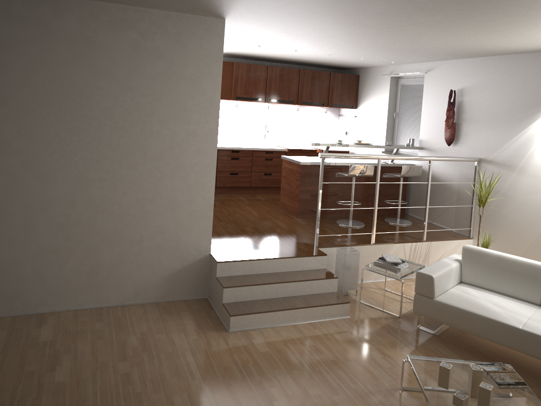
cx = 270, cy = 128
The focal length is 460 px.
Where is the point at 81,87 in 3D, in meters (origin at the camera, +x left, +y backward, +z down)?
(1.69, -4.12, -0.37)

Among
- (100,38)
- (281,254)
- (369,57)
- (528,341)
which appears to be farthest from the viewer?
(369,57)

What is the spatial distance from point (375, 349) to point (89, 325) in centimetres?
244

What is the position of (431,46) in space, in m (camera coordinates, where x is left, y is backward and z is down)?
(-1.87, -5.38, -0.96)

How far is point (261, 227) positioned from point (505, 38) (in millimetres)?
3466

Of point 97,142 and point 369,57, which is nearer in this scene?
point 97,142

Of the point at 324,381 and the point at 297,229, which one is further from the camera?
the point at 297,229

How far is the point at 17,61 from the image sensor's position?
392 cm

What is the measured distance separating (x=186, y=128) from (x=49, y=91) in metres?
1.24

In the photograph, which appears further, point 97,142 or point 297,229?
point 297,229

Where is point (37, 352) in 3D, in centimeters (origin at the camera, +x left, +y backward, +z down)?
(176, -349, 169)

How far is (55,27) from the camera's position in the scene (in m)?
4.01

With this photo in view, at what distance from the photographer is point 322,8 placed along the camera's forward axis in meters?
3.77

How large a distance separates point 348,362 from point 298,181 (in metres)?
3.05

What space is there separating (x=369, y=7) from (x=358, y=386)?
9.29 ft

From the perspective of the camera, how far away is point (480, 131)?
19.6ft

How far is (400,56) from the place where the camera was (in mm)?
6483

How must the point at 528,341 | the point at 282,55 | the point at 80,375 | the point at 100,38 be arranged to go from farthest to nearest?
the point at 282,55 → the point at 100,38 → the point at 528,341 → the point at 80,375

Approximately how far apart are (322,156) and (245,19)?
1691 millimetres

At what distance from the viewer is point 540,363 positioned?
384cm

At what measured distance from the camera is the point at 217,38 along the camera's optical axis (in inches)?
179

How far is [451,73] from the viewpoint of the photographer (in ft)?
21.3

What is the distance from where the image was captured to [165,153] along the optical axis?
175 inches
